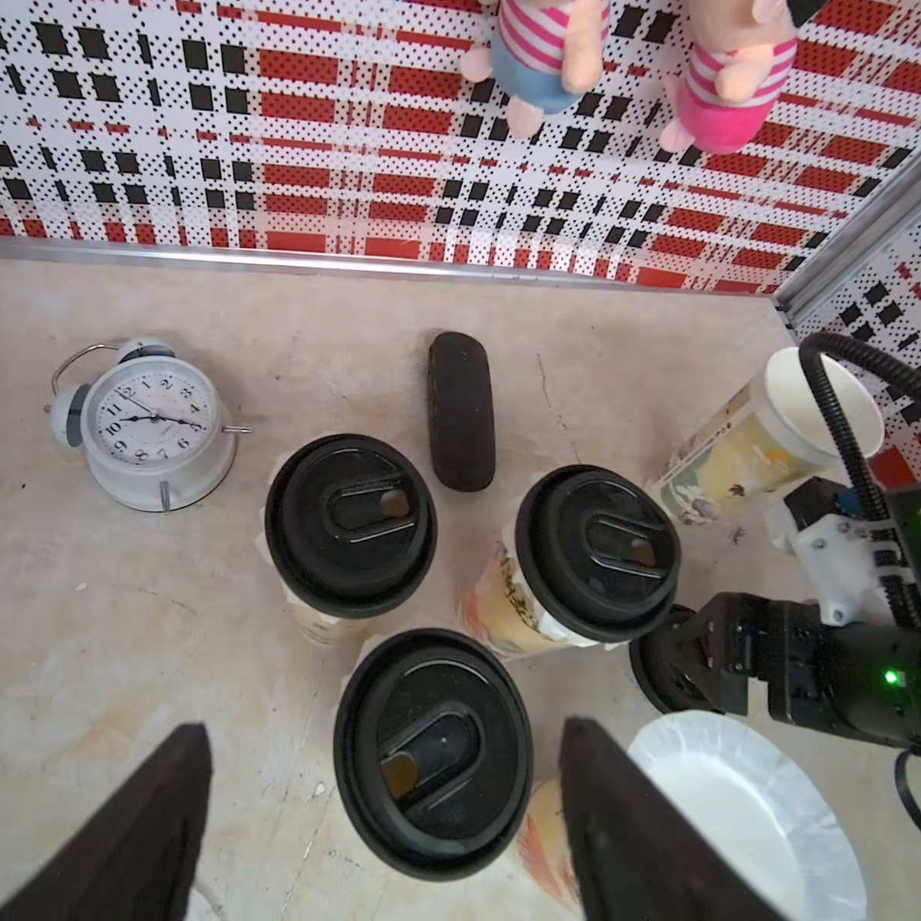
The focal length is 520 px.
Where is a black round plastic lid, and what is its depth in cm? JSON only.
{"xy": [434, 756], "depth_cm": 21.2}
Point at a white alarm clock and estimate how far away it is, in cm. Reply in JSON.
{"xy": [153, 430], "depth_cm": 40.9}
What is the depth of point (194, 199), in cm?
55.5
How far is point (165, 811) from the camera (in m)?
0.08
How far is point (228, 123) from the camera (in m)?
0.49
